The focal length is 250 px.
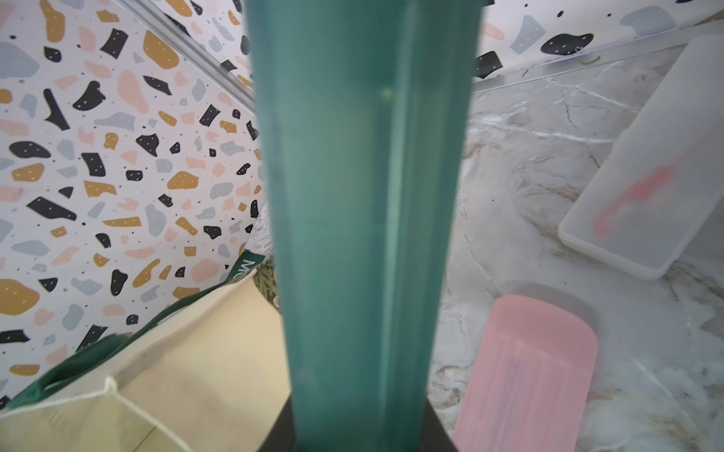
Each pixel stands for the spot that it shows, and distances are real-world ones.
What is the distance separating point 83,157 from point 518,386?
2.436 feet

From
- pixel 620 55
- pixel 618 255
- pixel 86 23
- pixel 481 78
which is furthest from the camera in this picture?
pixel 86 23

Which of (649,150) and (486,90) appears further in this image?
(486,90)

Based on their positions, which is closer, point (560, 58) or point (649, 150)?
point (649, 150)

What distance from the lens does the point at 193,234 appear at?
0.61 metres

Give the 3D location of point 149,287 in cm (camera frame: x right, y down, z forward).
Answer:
(-45.7, 13.2, 56.1)

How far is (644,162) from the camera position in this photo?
0.691 ft

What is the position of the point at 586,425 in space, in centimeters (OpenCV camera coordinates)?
(17.0, 13.9, 18.7)

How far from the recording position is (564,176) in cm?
25.9

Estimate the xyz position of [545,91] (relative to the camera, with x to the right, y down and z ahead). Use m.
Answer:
(0.229, -0.150, 0.307)

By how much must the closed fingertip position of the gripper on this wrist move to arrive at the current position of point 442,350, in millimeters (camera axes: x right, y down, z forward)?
(89, 73, 170)

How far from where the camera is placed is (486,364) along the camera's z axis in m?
0.24

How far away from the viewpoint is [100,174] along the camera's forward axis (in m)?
0.49

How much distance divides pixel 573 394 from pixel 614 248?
0.365 feet

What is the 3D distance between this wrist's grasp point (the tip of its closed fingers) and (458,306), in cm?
21.0

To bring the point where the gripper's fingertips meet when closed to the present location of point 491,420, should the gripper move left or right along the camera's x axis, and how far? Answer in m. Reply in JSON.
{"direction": "right", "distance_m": 0.117}

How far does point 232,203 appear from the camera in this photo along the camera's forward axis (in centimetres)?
66.6

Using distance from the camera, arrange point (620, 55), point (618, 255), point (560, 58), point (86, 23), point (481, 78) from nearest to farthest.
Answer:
1. point (618, 255)
2. point (620, 55)
3. point (560, 58)
4. point (481, 78)
5. point (86, 23)

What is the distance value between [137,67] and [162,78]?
41mm

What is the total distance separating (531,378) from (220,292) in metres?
0.29

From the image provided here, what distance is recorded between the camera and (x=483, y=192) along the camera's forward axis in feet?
1.00

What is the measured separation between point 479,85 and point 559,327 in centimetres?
32.3

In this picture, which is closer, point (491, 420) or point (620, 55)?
point (491, 420)

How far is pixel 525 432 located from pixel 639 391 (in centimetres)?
8.3

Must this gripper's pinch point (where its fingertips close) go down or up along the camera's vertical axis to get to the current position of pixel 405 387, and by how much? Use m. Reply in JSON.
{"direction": "up", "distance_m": 0.019}

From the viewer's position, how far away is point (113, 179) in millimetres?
506

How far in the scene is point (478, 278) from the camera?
0.27m
